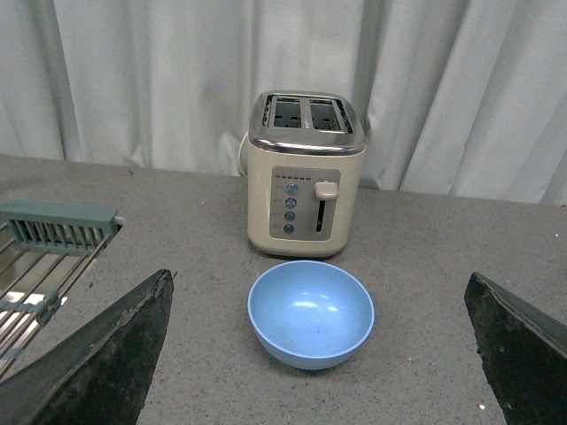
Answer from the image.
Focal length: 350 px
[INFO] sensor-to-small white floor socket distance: Not visible.
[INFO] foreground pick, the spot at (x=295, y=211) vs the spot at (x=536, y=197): The spot at (x=295, y=211).
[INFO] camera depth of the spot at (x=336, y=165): 426 millimeters.
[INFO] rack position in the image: (x=44, y=234)
